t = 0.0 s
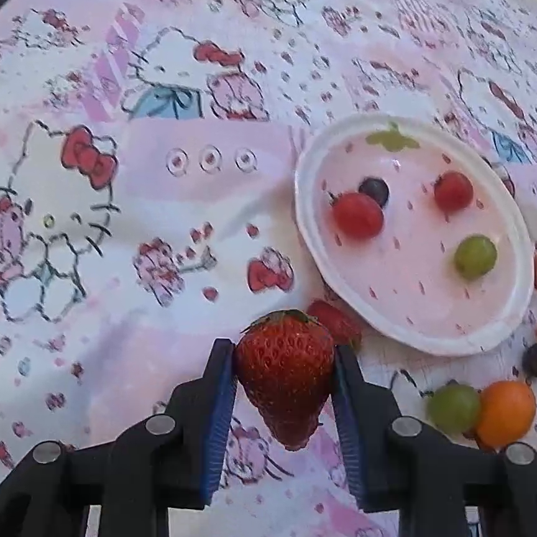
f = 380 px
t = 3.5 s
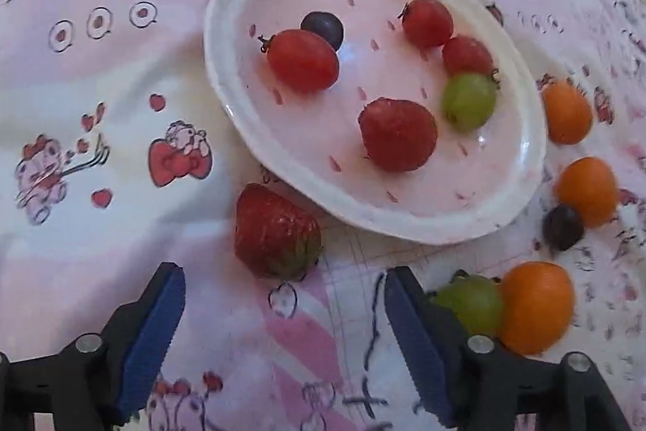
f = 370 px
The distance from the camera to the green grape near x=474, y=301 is 12.9 cm.
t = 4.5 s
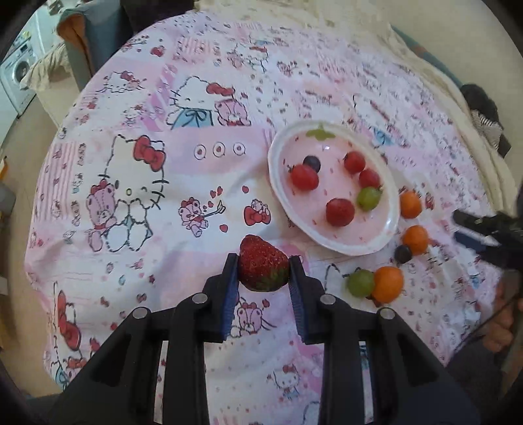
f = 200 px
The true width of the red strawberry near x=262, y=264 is 2.9 cm.
